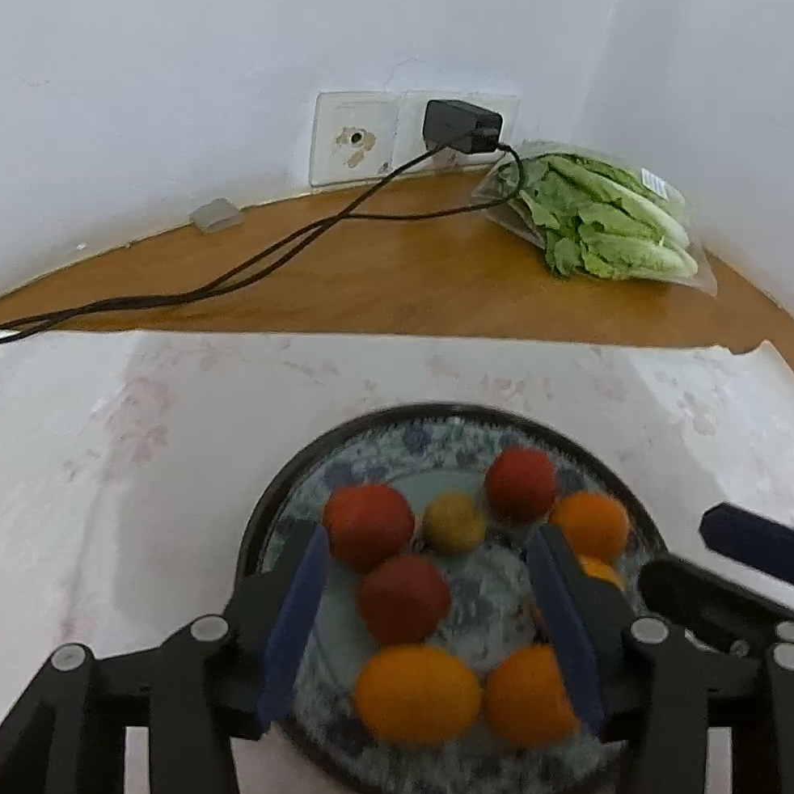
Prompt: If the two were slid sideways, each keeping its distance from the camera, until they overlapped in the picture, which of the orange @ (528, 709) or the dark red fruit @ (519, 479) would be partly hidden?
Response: the dark red fruit

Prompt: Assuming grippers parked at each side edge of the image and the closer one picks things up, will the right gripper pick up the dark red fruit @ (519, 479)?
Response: yes

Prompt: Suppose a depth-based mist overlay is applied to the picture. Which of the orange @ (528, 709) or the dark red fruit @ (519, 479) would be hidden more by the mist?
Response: the dark red fruit

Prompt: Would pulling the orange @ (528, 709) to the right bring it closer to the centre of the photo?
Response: no

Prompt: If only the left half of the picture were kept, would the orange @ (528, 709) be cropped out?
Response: yes

